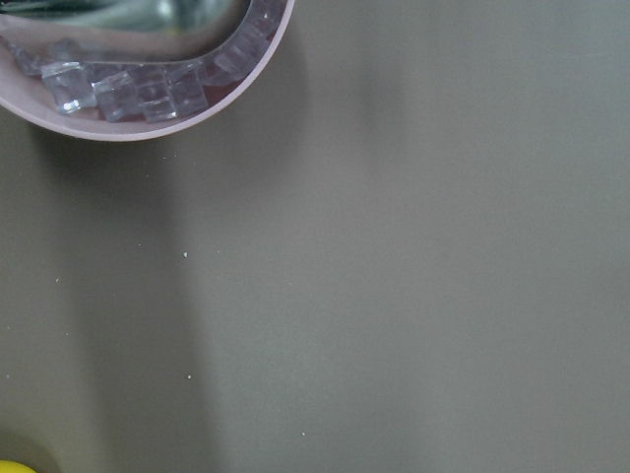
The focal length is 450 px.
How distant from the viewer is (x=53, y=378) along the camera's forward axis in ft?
1.175

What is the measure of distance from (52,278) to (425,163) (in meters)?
0.301

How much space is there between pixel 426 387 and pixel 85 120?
1.062 ft

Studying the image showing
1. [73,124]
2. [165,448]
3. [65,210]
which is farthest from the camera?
[165,448]

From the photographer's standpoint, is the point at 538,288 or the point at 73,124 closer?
the point at 73,124

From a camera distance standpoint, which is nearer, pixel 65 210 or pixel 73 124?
pixel 73 124

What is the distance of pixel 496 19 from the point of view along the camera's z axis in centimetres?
34.6

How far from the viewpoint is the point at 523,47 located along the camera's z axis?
35.1 cm

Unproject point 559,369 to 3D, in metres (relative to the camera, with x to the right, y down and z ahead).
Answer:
(0.208, 0.115, 0.388)

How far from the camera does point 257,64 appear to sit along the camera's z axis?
0.249 meters

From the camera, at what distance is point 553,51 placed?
35.3 centimetres

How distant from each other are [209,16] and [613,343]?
403mm

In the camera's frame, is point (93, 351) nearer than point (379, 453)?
Yes

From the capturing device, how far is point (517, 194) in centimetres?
36.6

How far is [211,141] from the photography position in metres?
0.343

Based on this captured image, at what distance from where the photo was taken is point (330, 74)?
0.343m

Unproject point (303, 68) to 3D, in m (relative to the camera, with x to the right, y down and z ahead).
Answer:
(-0.009, -0.125, 0.341)

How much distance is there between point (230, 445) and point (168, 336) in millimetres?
106

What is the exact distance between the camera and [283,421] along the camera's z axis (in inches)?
14.84

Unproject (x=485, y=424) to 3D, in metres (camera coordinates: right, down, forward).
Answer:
(0.145, 0.162, 0.390)

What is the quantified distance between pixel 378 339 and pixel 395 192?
0.395ft

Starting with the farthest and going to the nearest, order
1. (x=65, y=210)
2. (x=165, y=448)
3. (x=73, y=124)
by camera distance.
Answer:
(x=165, y=448), (x=65, y=210), (x=73, y=124)

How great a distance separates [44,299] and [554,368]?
419 mm
